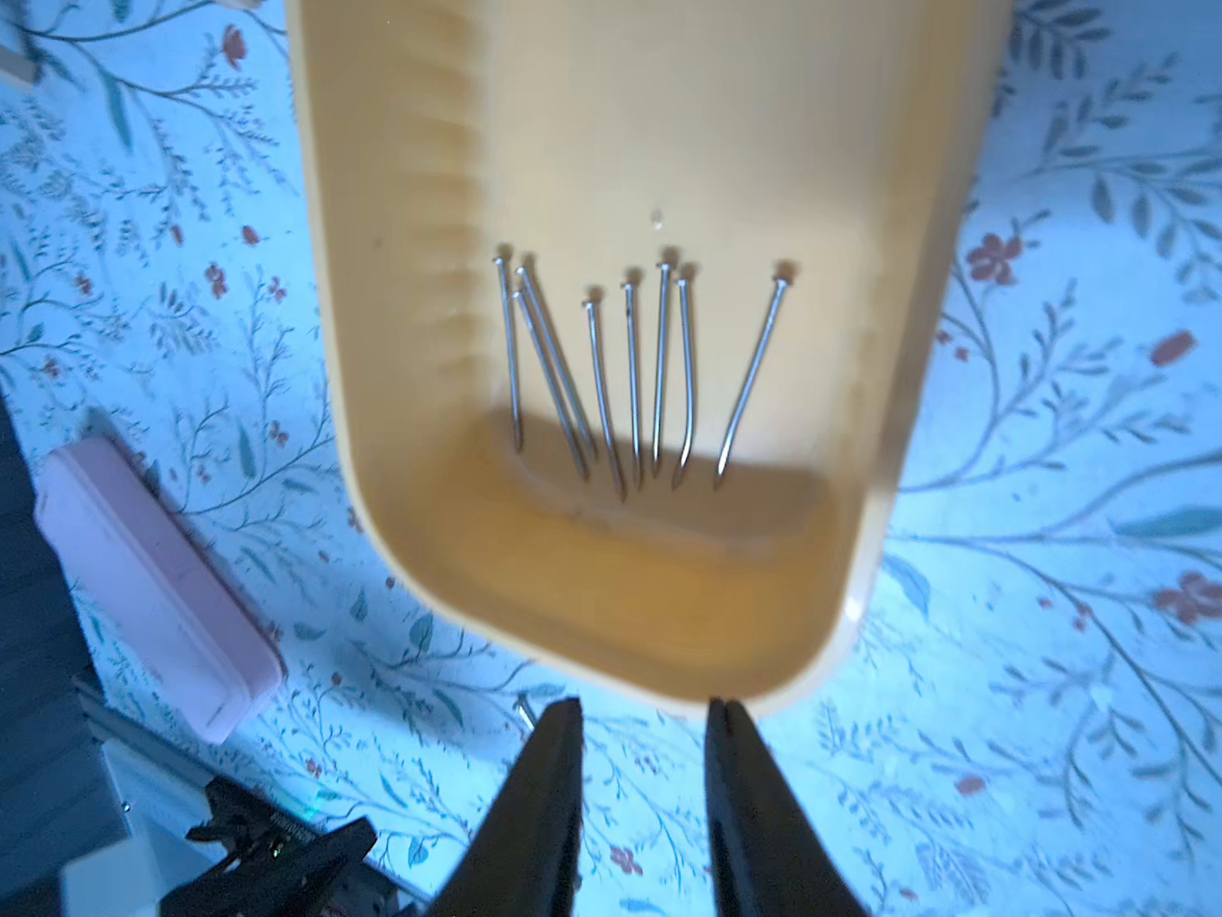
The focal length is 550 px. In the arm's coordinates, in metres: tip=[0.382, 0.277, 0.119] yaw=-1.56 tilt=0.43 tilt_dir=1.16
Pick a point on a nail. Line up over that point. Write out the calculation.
Nail: at (779, 291)
Where the gripper would land: (777, 485)
Offset right in the picture ≈ -0.002 m
Offset up in the picture ≈ 0.062 m
Picture right, in the arm's axes = (cos(yaw), sin(yaw)) = (cos(-1.56), sin(-1.56)) = (0.011, -1.000)
Picture up, in the arm's axes = (-sin(yaw), cos(yaw)) = (1.000, 0.011)
Move = offset right · picture right + offset up · picture up = -0.002 · (0.011, -1.000) + 0.062 · (1.000, 0.011) = (0.062, 0.003) m
New position = tip + move = (0.382, 0.277) + (0.062, 0.003) = (0.444, 0.280) m
Length of the move = √(0.062² + 0.003²) = 0.062 m
Lined up before the move (within 0.02 m)? 0.062 ≥ 0.02, so no
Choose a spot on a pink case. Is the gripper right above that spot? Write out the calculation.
Pink case: at (130, 557)
Where the gripper would land: (777, 485)
Offset right in the picture ≈ -0.382 m
Offset up in the picture ≈ -0.103 m
Picture right, in the arm's axes = (cos(yaw), sin(yaw)) = (cos(-1.56), sin(-1.56)) = (0.011, -1.000)
Picture up, in the arm's axes = (-sin(yaw), cos(yaw)) = (1.000, 0.011)
Move = offset right · picture right + offset up · picture up = -0.382 · (0.011, -1.000) + (-0.103) · (1.000, 0.011) = (-0.107, 0.381) m
New position = tip + move = (0.382, 0.277) + (-0.107, 0.381) = (0.275, 0.658) m
Length of the move = √((-0.107)² + 0.381²) = 0.396 m
Lined up (within 0.02 m)? 0.396 ≥ 0.02, so no
